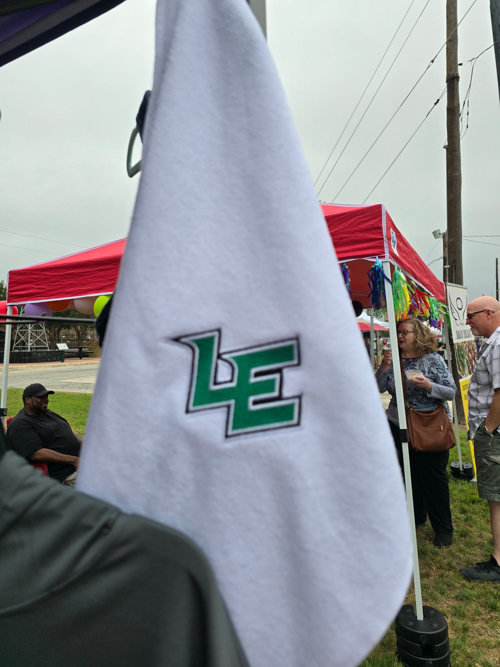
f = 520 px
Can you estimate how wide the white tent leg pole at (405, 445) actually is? Approximately 0.03m.
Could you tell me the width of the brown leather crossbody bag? Roughly 0.32m.
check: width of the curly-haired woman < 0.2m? no
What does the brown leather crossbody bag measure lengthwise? My estimate is 0.70m.
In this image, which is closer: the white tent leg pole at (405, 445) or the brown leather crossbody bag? The nearer one is the white tent leg pole.
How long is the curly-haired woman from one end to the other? My estimate is 1.58m.
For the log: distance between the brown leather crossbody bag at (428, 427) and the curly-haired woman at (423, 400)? About 0.18m apart.
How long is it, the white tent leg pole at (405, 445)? I'd put the white tent leg pole at (405, 445) at 1.89m.
